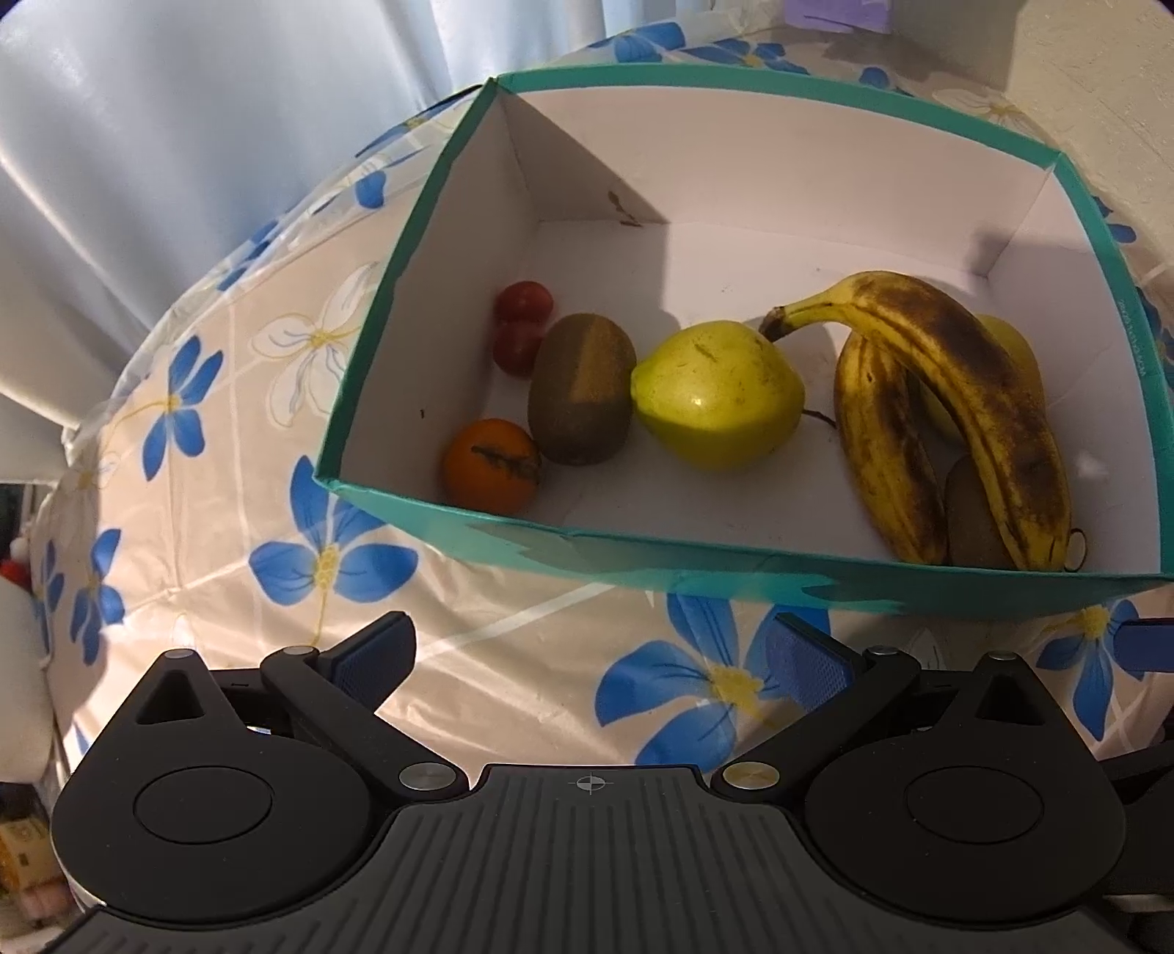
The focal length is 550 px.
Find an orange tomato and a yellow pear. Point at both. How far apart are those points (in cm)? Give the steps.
Orange tomato: pixel (491, 465), depth ≈ 21.5 cm
Yellow pear: pixel (719, 395), depth ≈ 19.2 cm
Offset in the image plane ≈ 8.9 cm
Depth offset = 21.5 − 19.2 = 2.3 cm
Straight-line distance = √(offset in the image plane² + depth offset²) = √(8.9² + 2.3²) = 9.2 cm
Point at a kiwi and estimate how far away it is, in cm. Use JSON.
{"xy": [580, 392], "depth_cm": 21.9}
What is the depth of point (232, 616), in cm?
25.6
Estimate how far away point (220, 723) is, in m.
0.062
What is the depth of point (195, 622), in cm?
25.9
